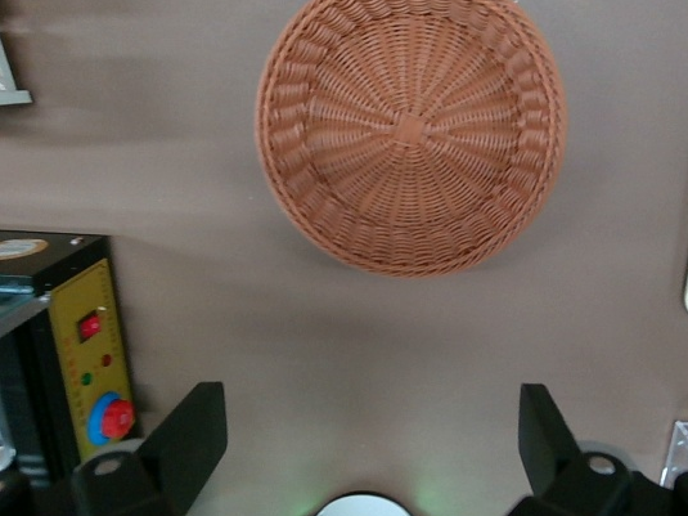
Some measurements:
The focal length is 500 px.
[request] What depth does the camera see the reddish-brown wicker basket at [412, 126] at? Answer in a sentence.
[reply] In this image, the depth of the reddish-brown wicker basket at [412, 126] is roughly 51.2 centimetres.
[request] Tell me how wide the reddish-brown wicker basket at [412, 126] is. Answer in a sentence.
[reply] The breadth of the reddish-brown wicker basket at [412, 126] is about 28.8 centimetres.
